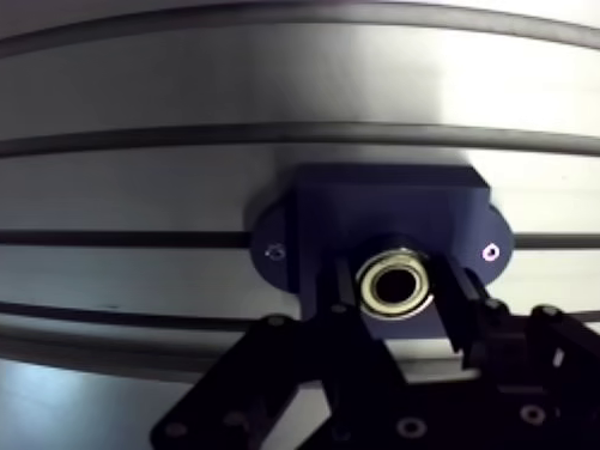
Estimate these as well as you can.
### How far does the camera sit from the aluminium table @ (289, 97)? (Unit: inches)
7

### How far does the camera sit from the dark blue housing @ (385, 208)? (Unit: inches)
7

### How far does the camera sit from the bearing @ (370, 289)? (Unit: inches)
7

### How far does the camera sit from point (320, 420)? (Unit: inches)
10

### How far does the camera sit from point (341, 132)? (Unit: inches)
7

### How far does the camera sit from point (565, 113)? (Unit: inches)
7

